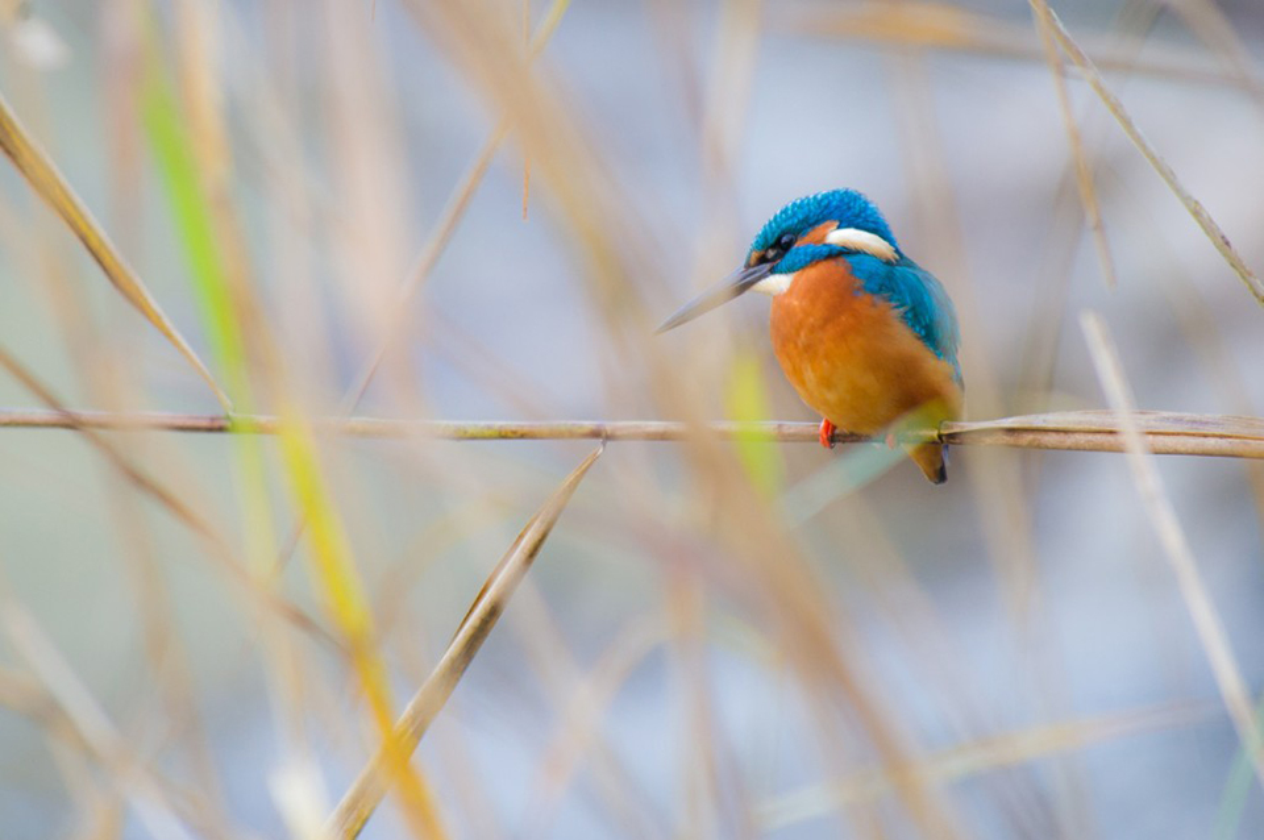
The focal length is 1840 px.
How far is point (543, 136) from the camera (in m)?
0.288
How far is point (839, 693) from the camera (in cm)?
29.9
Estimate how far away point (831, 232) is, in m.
0.541
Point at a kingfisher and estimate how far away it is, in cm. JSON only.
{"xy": [853, 321], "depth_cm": 50.5}
